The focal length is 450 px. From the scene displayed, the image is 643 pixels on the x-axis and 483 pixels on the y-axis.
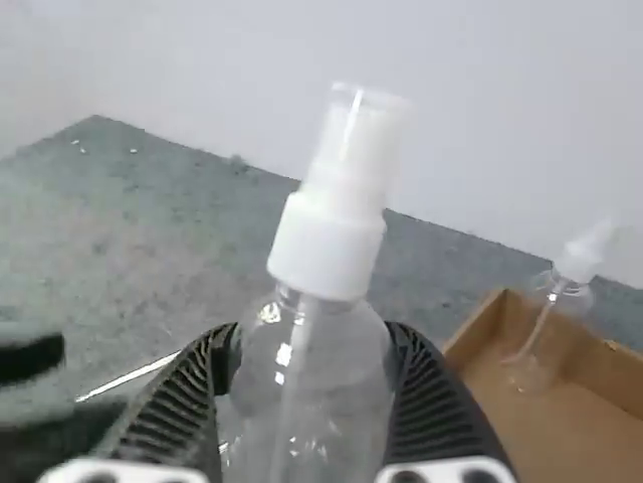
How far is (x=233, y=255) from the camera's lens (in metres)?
0.533

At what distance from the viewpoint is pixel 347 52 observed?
1.871 ft

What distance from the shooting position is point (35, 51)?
861 mm

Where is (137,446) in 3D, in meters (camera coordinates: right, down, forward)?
(-0.034, 0.036, 0.081)

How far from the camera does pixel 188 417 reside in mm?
92

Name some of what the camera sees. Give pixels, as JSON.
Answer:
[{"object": "clear bottle", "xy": [306, 372]}]

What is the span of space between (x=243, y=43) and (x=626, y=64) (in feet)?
1.523

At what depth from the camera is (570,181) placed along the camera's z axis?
52.8 centimetres

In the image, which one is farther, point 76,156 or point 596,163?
point 76,156

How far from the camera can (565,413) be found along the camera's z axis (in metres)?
0.400

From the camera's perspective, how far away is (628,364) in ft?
1.259

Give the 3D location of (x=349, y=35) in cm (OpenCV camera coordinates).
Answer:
(2.3, -25.3, 55.7)

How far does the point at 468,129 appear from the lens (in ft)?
1.819

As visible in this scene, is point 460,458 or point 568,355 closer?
point 460,458

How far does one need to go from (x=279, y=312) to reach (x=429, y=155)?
0.524m

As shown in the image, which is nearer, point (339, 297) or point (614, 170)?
point (339, 297)

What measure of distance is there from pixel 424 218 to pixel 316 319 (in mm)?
555

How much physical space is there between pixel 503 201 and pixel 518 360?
0.225m
